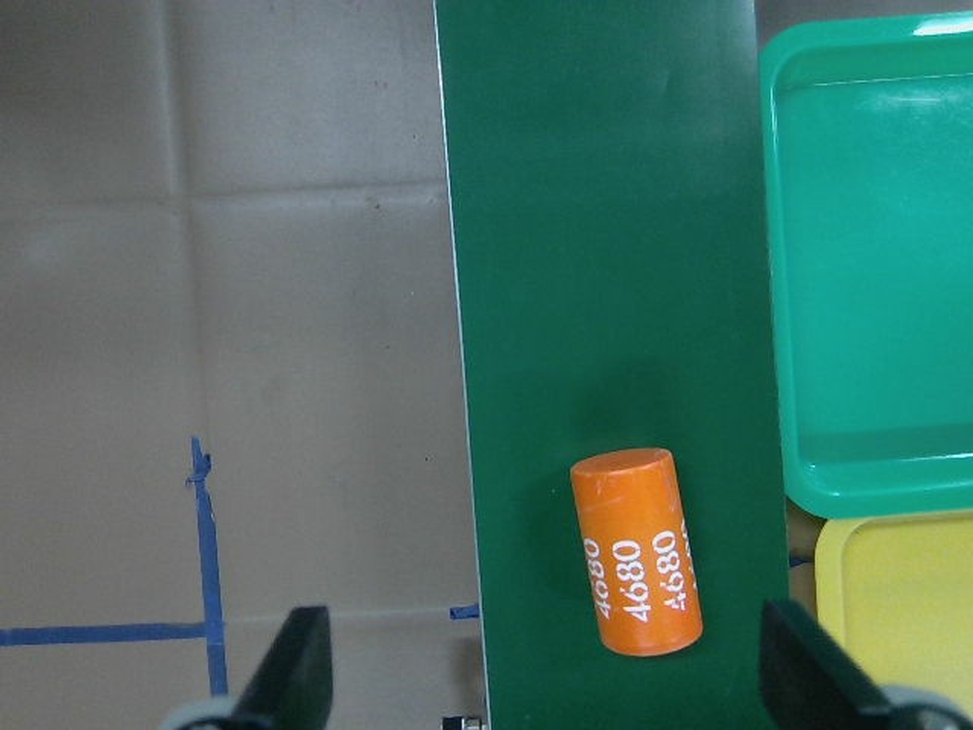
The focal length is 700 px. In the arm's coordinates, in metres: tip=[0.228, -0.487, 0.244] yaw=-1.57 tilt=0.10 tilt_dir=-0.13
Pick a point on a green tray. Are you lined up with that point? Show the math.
Green tray: at (867, 98)
Going straight down, the gripper lands at: (512, 491)
Offset right in the image ≈ 0.206 m
Offset up in the image ≈ 0.207 m
Image right, in the arm's axes = (cos(yaw), sin(yaw)) = (cos(-1.57), sin(-1.57)) = (0.001, -1.000)
Image up, in the arm's axes = (-sin(yaw), cos(yaw)) = (1.000, 0.001)
Move = offset right * image right + offset up * image up = 0.206 * (0.001, -1.000) + 0.207 * (1.000, 0.001) = (0.207, -0.206) m
Goal = tip + move = (0.228, -0.487) + (0.207, -0.206) = (0.435, -0.693) m
Length of the move = sqrt(0.207^2 + (-0.206)^2) = 0.292 m
Lined up (within 0.02 m)? 0.292 >= 0.02, so no
